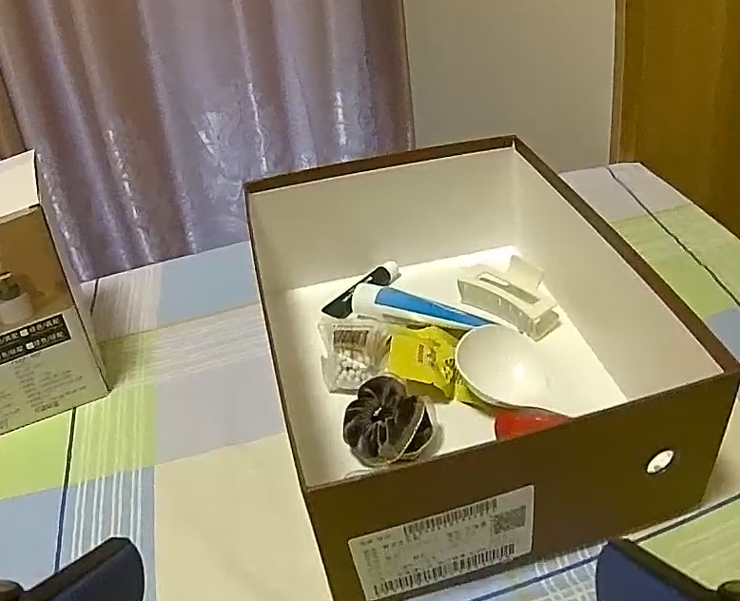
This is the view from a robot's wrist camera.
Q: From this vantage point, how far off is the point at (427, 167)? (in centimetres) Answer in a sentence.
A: The photo places the point at (427, 167) at a depth of 59.9 centimeters.
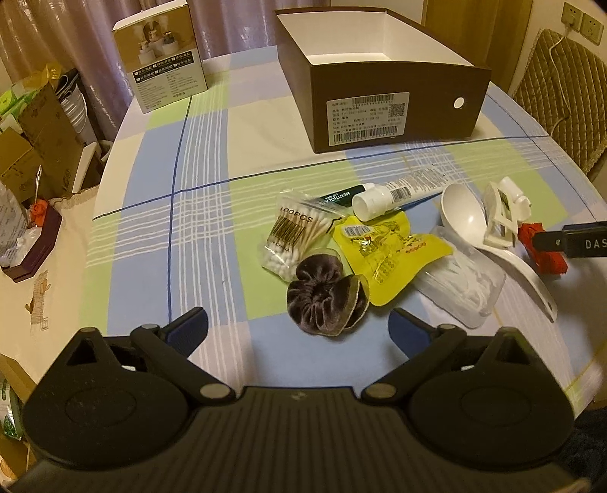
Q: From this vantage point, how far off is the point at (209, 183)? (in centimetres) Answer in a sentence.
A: The photo places the point at (209, 183) at a depth of 31.5 centimeters.
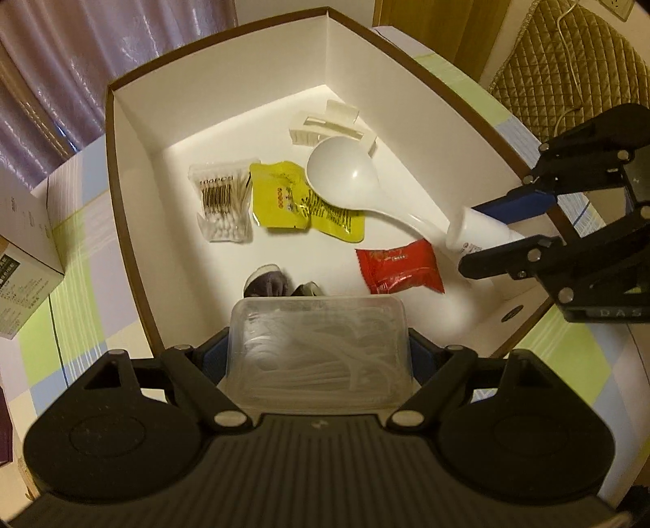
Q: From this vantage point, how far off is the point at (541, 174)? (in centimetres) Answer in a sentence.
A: The photo places the point at (541, 174) at a depth of 12.6 centimeters.
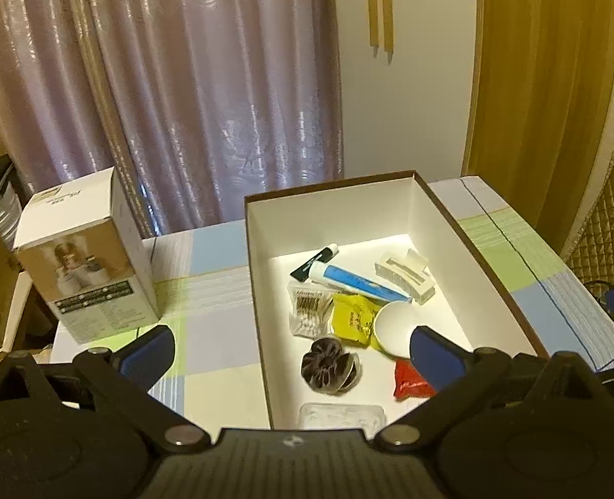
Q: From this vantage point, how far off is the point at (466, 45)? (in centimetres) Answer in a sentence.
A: The photo places the point at (466, 45) at a depth of 54.4 centimeters.
